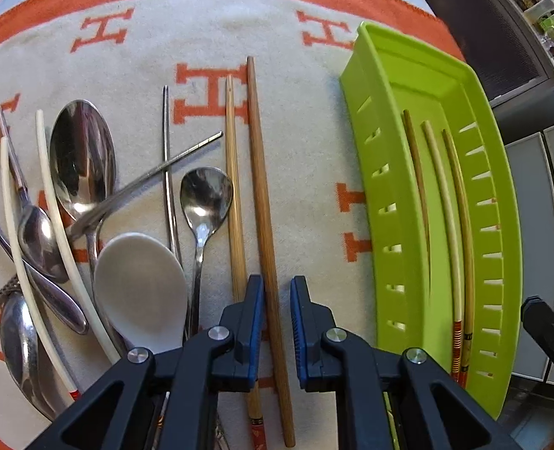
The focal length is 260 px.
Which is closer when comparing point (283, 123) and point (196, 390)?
point (196, 390)

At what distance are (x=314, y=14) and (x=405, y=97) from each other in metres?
0.101

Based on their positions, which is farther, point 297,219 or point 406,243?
point 297,219

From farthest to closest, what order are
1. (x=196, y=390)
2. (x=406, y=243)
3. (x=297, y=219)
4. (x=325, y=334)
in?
(x=297, y=219) > (x=406, y=243) > (x=325, y=334) > (x=196, y=390)

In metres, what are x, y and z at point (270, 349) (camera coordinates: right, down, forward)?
(-0.003, 0.065, 0.126)

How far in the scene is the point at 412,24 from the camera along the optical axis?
193 millimetres

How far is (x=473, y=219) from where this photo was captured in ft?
0.542

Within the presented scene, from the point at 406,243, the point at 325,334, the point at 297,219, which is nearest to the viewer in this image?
the point at 325,334

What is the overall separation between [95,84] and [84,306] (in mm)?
131

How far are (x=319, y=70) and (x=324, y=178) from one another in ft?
0.259

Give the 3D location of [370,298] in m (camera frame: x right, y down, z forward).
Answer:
(0.055, 0.043, 0.142)

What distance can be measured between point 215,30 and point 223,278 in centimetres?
16.0

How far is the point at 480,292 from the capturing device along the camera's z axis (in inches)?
6.19

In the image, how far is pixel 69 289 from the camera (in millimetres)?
103

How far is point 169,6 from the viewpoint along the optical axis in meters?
0.132

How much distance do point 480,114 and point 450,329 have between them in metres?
0.168

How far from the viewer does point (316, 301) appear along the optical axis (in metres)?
0.135

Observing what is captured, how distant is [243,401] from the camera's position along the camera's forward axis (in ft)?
0.391

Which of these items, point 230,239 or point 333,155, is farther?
point 333,155

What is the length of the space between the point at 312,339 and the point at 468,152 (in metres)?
0.193

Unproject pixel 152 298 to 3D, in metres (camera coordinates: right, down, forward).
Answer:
(-0.054, 0.033, 0.102)

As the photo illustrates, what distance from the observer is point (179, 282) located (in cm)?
10.6

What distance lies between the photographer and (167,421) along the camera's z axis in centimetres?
4.4
